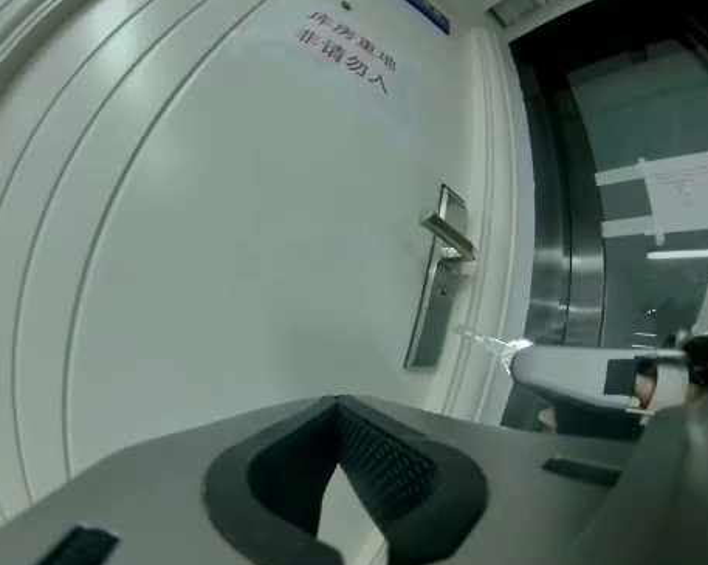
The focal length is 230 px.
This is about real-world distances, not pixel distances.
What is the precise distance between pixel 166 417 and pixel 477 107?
86.7cm

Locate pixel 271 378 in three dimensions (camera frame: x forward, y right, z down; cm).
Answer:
(25.3, -9.6, 11.4)

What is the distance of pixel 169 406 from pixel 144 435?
0.050 meters

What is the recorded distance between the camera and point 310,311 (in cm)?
28.2

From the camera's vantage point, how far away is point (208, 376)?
0.710 ft

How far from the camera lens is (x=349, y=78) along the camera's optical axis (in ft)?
1.032

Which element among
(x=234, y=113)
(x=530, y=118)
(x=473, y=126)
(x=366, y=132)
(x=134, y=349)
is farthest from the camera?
(x=530, y=118)

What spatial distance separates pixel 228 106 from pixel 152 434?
0.399 m

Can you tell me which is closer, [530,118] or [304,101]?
[304,101]

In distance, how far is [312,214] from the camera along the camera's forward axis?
28.4 cm

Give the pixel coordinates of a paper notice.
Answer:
[349, 45]

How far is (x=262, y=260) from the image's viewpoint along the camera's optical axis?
253mm

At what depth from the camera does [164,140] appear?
19.2cm

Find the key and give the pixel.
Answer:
(491, 342)

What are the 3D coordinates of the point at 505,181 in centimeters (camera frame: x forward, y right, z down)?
(46.3, 34.7, -22.7)

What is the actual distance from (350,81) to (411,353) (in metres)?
0.457

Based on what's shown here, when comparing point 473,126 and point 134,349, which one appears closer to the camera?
point 134,349

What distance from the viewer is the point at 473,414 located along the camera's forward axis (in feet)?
1.256

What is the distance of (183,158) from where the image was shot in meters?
0.205
